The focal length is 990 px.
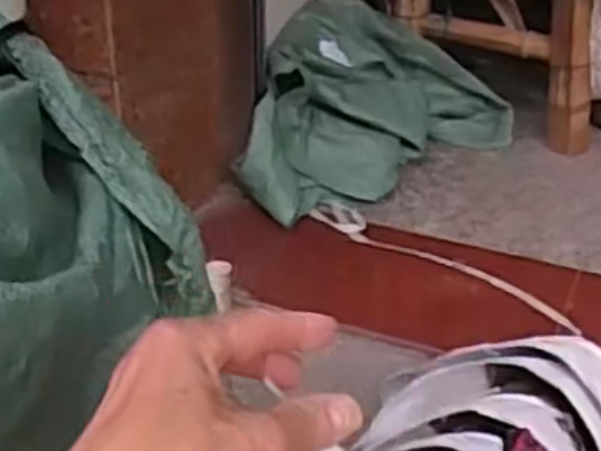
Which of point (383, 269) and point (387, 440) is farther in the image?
point (383, 269)

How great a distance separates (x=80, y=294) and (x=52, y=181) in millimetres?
145

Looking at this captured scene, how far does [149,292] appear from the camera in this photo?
661 millimetres

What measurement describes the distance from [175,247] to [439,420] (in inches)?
12.69

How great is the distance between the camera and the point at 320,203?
4.141ft

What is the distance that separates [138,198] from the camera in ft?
2.153

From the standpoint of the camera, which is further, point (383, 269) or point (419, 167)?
point (419, 167)

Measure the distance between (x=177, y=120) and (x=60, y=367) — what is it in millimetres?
692

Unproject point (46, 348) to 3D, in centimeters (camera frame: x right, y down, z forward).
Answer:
(-13.3, 6.4, 52.3)

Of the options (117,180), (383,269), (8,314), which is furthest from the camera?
(383,269)

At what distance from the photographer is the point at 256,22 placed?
120.7 centimetres

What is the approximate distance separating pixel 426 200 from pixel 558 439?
1.610ft

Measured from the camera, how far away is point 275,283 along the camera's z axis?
1100 millimetres

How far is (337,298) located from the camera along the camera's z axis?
42.64 inches

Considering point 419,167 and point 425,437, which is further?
point 419,167

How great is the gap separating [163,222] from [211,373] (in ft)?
0.981

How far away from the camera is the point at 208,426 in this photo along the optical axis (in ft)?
1.147

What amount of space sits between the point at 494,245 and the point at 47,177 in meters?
0.671

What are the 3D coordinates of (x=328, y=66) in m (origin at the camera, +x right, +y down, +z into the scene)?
(0.038, -0.214, 1.320)

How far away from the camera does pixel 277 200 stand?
1.224m

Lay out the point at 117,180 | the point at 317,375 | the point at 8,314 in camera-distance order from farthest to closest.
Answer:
1. the point at 317,375
2. the point at 117,180
3. the point at 8,314

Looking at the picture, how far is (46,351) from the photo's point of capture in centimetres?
52.6

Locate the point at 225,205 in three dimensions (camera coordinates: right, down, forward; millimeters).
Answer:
(-94, -26, 1247)
